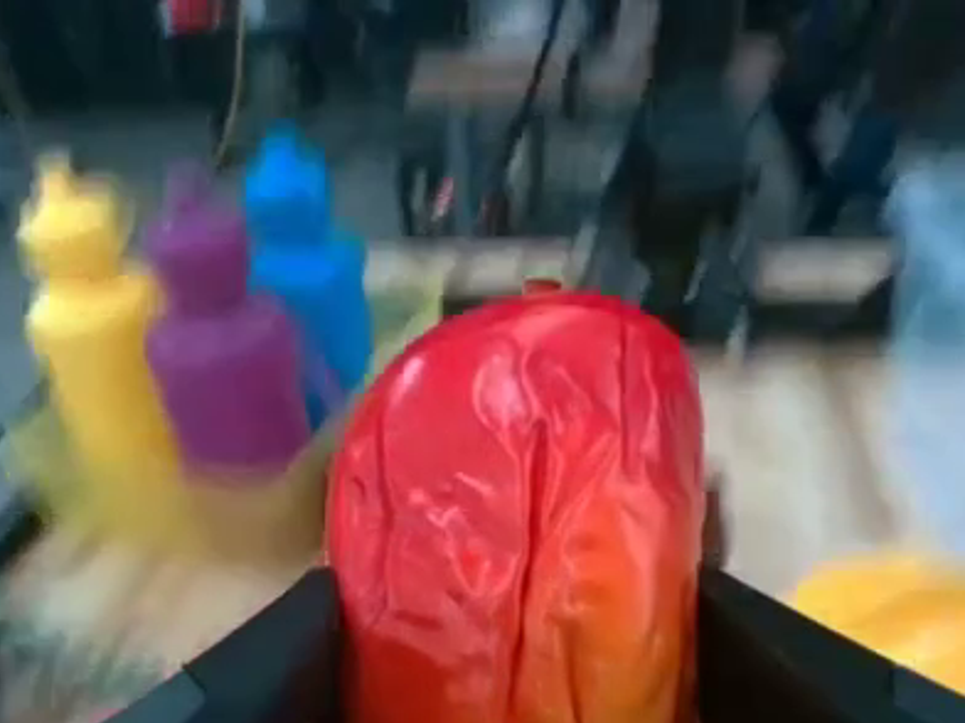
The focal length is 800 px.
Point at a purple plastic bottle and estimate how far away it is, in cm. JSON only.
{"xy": [222, 335], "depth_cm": 37.0}
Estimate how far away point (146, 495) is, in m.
0.426
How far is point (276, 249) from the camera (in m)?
0.429
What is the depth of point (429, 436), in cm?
9.3
